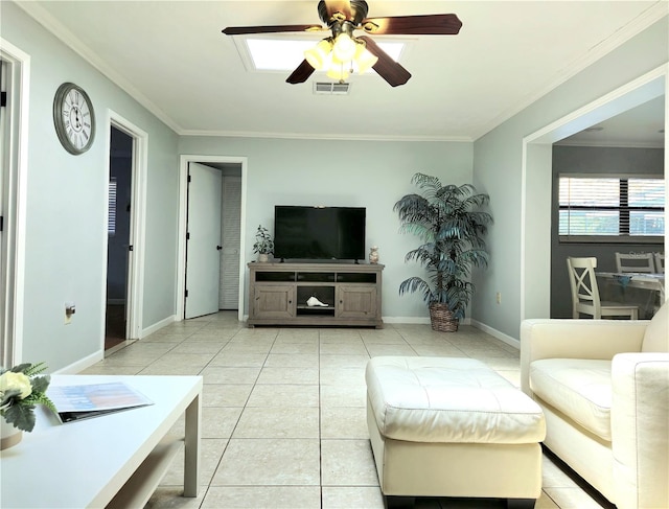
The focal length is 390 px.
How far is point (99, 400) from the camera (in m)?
1.24
